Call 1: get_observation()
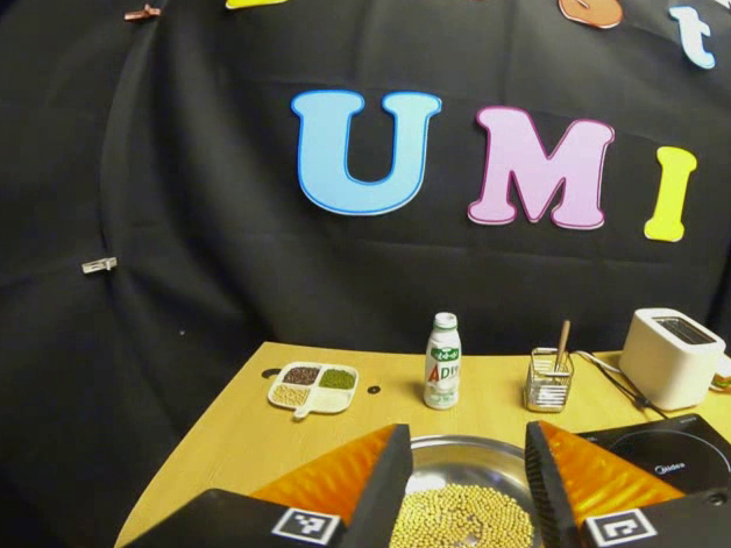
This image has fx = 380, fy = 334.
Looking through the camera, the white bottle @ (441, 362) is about 23.7 in away.
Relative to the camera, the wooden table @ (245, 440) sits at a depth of 21.7 in.
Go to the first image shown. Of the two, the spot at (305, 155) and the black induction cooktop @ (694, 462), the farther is the spot at (305, 155).
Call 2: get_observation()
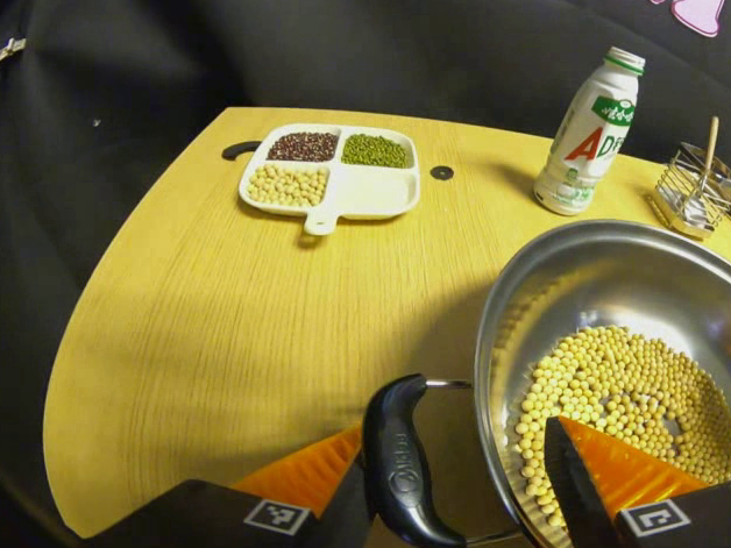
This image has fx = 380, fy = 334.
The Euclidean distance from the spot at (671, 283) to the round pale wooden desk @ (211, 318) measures 13.1 in.
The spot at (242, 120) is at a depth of 17.1 in.
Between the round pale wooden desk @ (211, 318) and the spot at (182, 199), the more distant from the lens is the spot at (182, 199).
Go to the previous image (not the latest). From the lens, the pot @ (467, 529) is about 13.8 in away.
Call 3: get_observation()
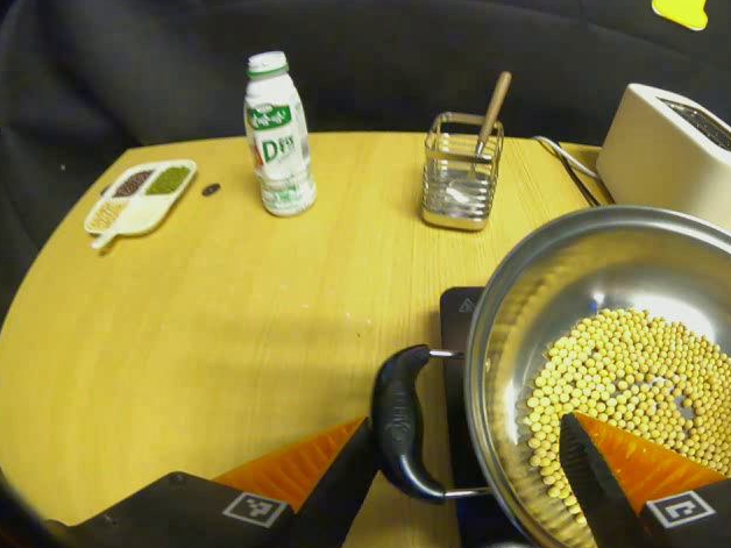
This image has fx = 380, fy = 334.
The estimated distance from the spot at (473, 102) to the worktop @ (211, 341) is 23.0 in.
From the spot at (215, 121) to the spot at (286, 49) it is 8.0 in.
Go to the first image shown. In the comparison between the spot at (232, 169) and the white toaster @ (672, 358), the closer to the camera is the white toaster @ (672, 358).
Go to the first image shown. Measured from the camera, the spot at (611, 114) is 27.6 in away.
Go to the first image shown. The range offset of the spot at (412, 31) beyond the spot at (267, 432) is 4.8 in.
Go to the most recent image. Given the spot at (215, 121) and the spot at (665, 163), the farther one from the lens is the spot at (215, 121).
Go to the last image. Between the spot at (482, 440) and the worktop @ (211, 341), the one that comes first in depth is the spot at (482, 440).
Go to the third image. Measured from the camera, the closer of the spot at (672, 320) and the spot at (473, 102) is the spot at (672, 320).
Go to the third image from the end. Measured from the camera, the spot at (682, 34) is 22.4 in away.
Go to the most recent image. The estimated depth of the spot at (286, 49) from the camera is 20.3 in.
